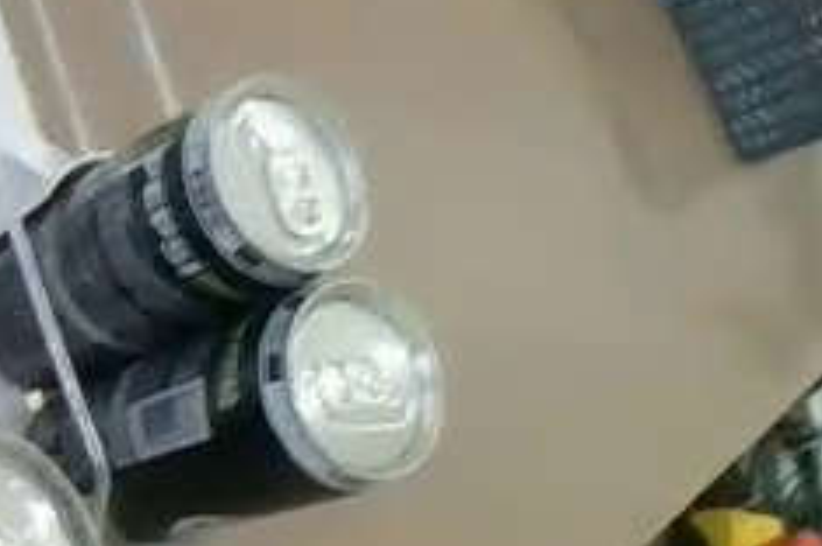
Determine the length of the can @ <295, 407>. (in millimetres) Return JSON.
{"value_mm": 98}
Not the length, the width: how wide is the can @ <295, 407>? (in millimetres) Return JSON.
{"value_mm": 50}
